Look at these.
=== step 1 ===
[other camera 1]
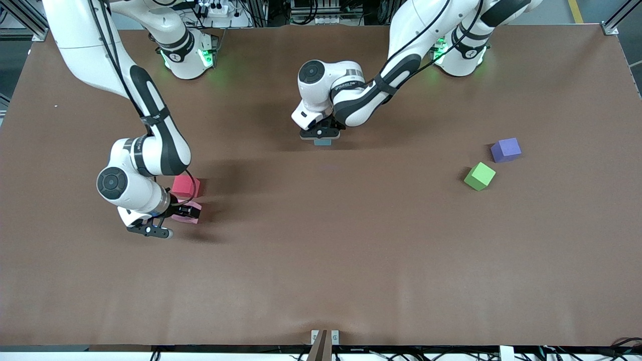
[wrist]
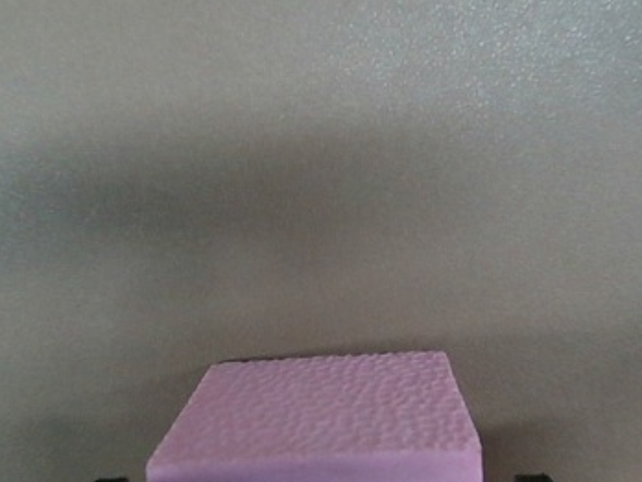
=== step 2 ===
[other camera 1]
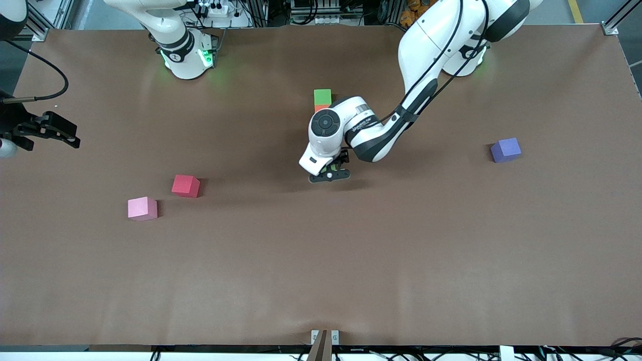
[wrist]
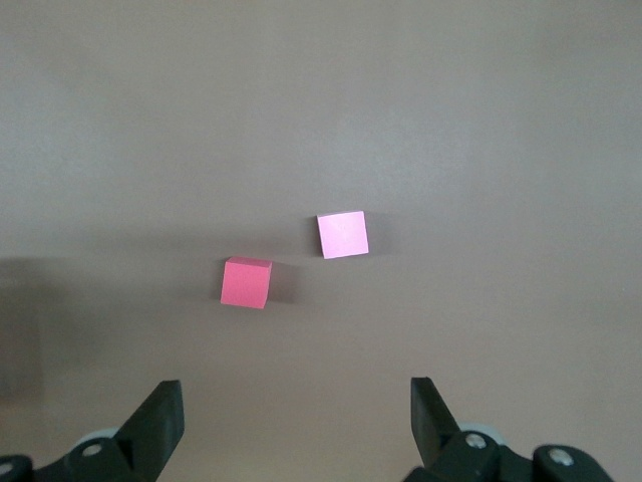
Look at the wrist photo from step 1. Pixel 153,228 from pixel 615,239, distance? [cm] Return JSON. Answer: {"answer_cm": 11.4}
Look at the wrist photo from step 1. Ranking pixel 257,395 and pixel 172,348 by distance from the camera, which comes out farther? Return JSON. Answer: {"answer": "pixel 172,348"}
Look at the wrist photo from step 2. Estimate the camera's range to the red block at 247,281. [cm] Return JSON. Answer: {"answer_cm": 53.6}
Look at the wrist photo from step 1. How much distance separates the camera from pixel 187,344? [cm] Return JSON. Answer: {"answer_cm": 18.5}
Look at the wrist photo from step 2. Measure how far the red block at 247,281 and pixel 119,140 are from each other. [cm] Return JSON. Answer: {"answer_cm": 28.5}
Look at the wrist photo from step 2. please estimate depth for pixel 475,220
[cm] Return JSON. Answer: {"answer_cm": 59.5}
